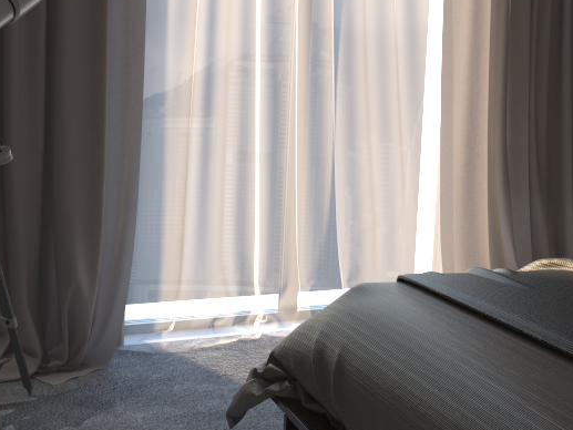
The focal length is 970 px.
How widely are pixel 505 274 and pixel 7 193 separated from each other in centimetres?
180

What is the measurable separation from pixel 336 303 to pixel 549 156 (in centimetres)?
249

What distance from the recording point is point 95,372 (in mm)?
3638

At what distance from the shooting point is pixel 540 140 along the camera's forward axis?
468 cm

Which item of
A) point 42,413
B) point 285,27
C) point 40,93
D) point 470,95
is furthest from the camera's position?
point 470,95

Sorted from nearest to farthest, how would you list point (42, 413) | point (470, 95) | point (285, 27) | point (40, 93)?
point (42, 413)
point (40, 93)
point (285, 27)
point (470, 95)

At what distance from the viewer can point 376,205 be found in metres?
4.43

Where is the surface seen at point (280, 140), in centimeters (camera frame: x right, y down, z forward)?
(-2, -32, 410)

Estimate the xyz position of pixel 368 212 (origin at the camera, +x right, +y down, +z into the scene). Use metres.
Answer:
(0.37, -0.01, 4.37)

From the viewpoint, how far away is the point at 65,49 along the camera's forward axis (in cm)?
351

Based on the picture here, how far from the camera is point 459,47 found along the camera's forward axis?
446 cm

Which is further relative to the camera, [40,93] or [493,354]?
[40,93]

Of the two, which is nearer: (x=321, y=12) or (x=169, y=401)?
(x=169, y=401)

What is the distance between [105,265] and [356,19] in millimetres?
1506

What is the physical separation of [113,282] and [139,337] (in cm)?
34

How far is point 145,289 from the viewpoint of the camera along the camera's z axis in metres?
3.96

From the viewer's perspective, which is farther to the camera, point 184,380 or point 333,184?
point 333,184

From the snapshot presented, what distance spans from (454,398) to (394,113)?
2584mm

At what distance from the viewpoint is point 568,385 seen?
179 centimetres

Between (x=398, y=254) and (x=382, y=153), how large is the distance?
0.48 m

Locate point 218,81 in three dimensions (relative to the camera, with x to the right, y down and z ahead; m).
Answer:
(-0.27, -0.54, 3.93)

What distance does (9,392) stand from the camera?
3.38 meters

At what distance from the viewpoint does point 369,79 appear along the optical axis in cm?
431
